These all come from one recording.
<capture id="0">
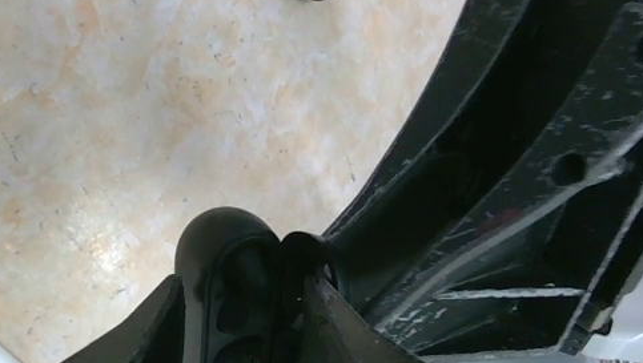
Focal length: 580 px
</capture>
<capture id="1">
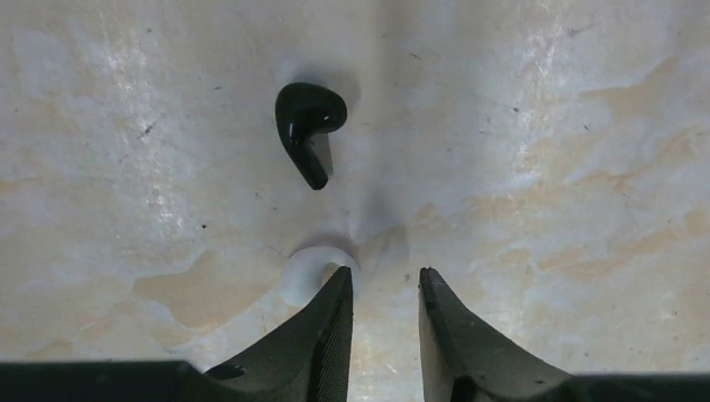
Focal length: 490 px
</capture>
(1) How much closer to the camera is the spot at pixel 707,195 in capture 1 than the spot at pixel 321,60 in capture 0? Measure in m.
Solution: 0.282
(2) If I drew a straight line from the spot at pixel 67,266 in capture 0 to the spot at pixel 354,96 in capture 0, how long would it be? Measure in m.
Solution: 0.260
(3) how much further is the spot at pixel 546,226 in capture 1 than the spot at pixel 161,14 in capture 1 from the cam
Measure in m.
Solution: 0.032
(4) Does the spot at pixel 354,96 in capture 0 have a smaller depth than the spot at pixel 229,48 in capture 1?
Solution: No.
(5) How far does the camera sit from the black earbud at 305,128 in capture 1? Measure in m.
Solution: 0.126
